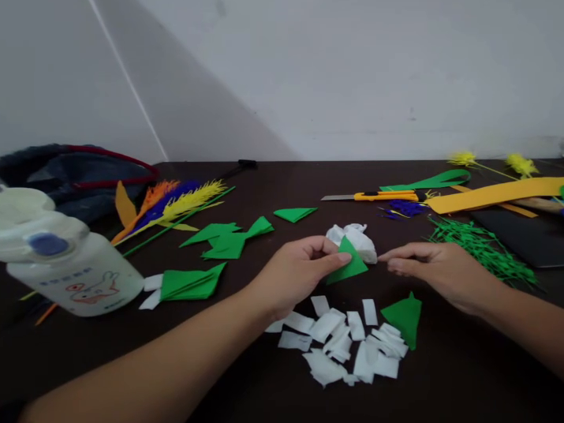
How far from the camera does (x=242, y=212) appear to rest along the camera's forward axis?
51.9 centimetres

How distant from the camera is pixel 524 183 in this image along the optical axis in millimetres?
446

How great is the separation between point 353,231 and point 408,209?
0.468 feet

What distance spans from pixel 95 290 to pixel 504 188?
0.700m

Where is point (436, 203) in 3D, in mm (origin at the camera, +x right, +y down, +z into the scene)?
(311, -20, 450)

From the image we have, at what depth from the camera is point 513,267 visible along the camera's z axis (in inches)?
11.22

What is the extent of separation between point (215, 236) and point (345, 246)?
0.255m

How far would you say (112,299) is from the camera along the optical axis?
1.067 feet

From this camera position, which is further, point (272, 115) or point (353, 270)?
point (272, 115)

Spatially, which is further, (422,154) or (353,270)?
(422,154)

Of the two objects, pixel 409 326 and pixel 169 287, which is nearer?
pixel 409 326

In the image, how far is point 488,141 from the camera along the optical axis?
0.602 m

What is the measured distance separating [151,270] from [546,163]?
99.1cm

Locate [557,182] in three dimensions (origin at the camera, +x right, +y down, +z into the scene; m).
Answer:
(0.571, -0.079, 0.418)

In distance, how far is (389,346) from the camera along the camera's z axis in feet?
0.748

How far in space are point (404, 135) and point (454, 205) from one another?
0.350 meters

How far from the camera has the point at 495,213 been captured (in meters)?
0.395

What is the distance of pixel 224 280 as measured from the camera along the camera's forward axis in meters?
0.353

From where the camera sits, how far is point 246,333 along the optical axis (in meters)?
0.220

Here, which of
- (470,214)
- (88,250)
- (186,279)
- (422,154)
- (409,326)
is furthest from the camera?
(422,154)

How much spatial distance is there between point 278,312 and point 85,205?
48.9cm

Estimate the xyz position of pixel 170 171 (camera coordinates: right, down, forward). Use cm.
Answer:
(-36.7, -18.2, 90.7)

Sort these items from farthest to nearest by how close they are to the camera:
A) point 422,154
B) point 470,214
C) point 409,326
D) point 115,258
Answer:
point 422,154, point 470,214, point 115,258, point 409,326
